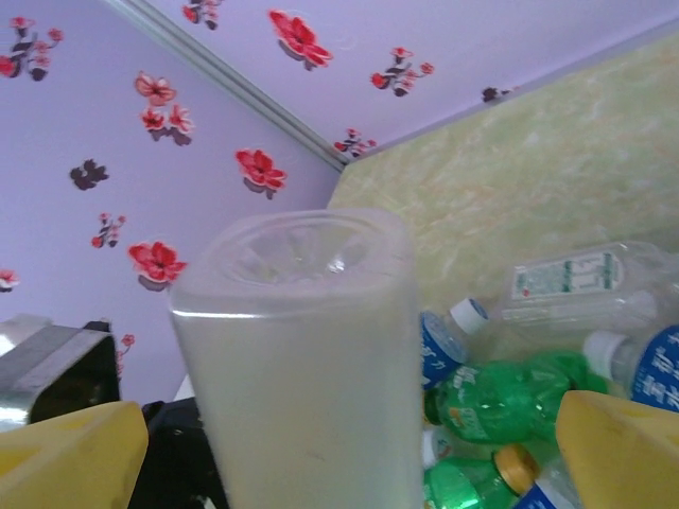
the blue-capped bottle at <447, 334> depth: 37.5 cm.
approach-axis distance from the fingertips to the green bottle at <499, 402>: 14.9 cm.
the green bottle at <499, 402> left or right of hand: Right.
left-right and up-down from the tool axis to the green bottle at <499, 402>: Right by 10.8 cm; down by 14.2 cm.
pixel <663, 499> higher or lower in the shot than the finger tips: Lower.
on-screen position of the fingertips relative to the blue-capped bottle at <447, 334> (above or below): Below.
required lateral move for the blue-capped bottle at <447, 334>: Right.
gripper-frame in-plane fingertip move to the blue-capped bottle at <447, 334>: Right by 9.3 cm; down by 15.0 cm.
